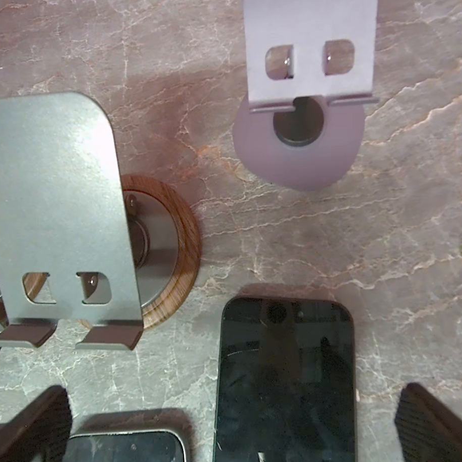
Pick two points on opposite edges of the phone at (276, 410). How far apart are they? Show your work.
Actual span: about 7.1 cm
Edges: (216, 410), (354, 410)
Apparent span = 354 - 216 = 138 px
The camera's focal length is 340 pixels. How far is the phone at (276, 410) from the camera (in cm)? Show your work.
Distance from the camera = focal length * actual span / apparent span = 340 * 7.1 / 138 = 17.5 cm
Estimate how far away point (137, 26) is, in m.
0.27
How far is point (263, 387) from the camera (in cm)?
18.0
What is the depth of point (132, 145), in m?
0.24
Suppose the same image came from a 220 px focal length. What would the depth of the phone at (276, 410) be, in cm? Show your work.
Distance from the camera = focal length * actual span / apparent span = 220 * 7.1 / 138 = 11.3 cm
